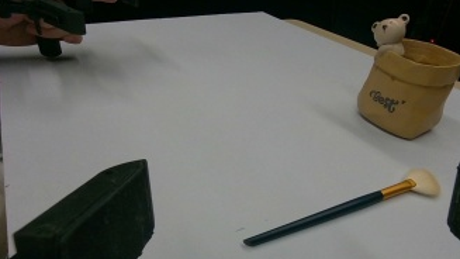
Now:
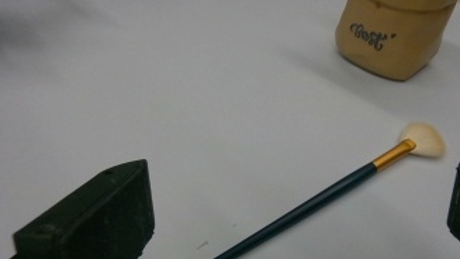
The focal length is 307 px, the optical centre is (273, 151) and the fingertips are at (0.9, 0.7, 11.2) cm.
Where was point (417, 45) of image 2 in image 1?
[421, 112]
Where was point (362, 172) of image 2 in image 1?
[371, 196]
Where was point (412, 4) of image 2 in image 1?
[418, 80]
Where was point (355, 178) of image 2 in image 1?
[365, 200]
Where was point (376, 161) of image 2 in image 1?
[383, 190]
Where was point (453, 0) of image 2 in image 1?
[450, 82]
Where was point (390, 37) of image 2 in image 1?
[401, 103]
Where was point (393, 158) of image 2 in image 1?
[396, 191]
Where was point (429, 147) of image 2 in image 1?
[427, 187]
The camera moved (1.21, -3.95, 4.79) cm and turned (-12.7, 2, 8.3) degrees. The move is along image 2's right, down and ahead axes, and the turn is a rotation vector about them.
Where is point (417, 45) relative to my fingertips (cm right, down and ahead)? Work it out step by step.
Same point in image 1: (421, 112)
Lens distortion: small
Without the rotation = (421, 112) rotated by (12.7, -2, -8.3) degrees = (404, 19)
Disparity in y = 19 - 45 = -26 px
Pixels from centre = 19 - 151 = -132 px
Depth = (focal length * move down - pixels from centre * move ahead) / disparity = (307 * (-3.95) - (-132) * 4.79) / (-26) = (-1212.65 - (-632.28)) / (-26) = -580.37 / (-26) = 22.3 cm
Right of the camera = (x - centre x) * depth / focal length = (417 - 273) * 22.3 / 307 = 10.5 cm
Down from the camera = (y - centre y) * depth / focal length = (45 - 151) * 22.3 / 307 = -7.7 cm
Offset = (right, down, depth) - fingertips = (10.5, -7.7, 22.3) - (0.9, 0.7, 11.2) = (9.6, -8.4, 11.1) cm
Would closing now pinch that exact spot? no
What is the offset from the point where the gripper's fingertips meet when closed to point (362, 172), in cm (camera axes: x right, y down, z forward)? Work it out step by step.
Same point in image 1: (371, 196)
Lens distortion: small
Without the rotation = (371, 196) rotated by (12.7, -2, -8.3) degrees = (360, 114)
Disparity in y = 114 - 172 = -58 px
Pixels from centre = 114 - 151 = -37 px
Depth = (focal length * move down - pixels from centre * move ahead) / disparity = (307 * (-3.95) - (-37) * 4.79) / (-58) = (-1212.65 - (-177.23)) / (-58) = -1035.42 / (-58) = 17.9 cm
Right of the camera = (x - centre x) * depth / focal length = (362 - 273) * 17.9 / 307 = 5.2 cm
Down from the camera = (y - centre y) * depth / focal length = (172 - 151) * 17.9 / 307 = 1.2 cm
Offset = (right, down, depth) - fingertips = (5.2, 1.2, 17.9) - (0.9, 0.7, 11.2) = (4.3, 0.5, 6.7) cm
Would closing now pinch that exact spot? no
